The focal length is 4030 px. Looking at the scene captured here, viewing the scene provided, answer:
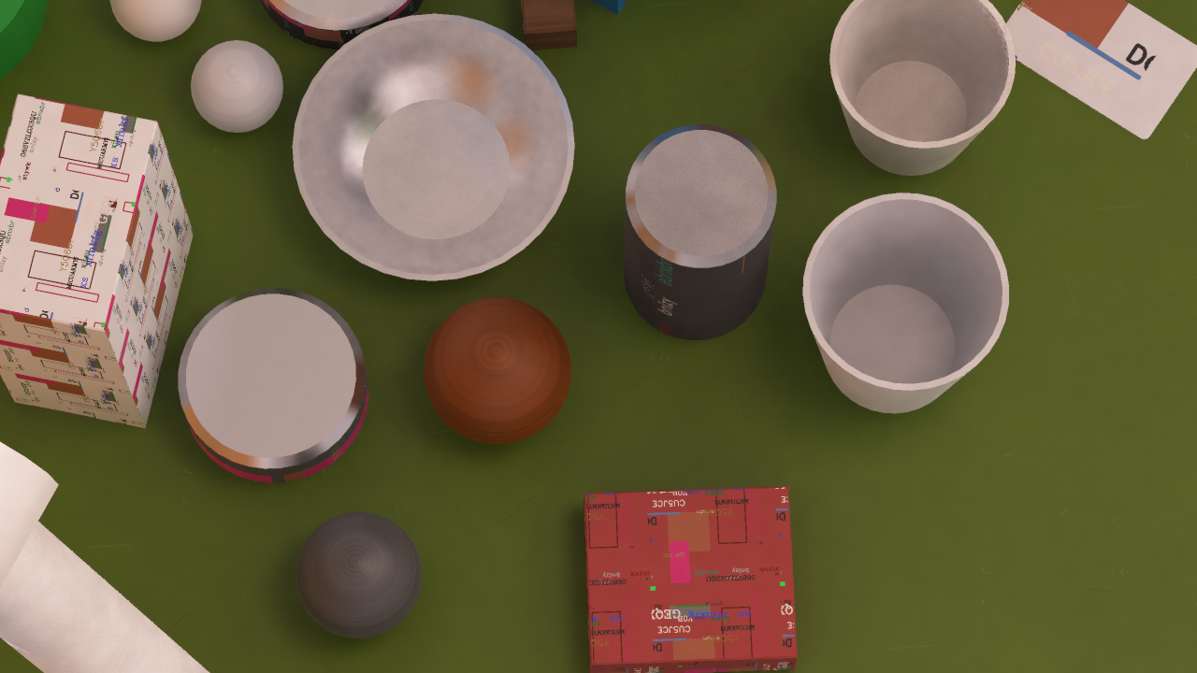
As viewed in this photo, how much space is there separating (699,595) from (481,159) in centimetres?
23.7

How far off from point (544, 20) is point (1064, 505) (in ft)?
1.081

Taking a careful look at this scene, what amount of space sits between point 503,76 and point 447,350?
15.1cm

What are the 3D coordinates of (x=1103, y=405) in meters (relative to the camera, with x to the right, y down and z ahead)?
(0.232, 0.032, 1.854)

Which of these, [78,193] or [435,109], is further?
[435,109]

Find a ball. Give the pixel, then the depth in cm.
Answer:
(497, 370), 179.0 cm

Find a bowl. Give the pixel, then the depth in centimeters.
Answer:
(433,147), 188.4 centimeters

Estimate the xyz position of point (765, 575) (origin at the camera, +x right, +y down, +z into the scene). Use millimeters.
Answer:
(75, 107, 1803)

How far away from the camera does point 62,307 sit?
1699 millimetres

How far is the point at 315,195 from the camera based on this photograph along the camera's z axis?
6.072 feet

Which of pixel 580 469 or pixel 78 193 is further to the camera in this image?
pixel 580 469

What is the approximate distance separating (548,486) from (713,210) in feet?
0.557

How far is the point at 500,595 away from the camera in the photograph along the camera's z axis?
1829mm

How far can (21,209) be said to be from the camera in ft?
5.615

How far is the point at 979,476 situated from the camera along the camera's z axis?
6.051 ft

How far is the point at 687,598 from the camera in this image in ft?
5.906

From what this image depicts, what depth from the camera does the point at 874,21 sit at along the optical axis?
6.077 feet

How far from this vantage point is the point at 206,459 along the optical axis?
184.6 cm
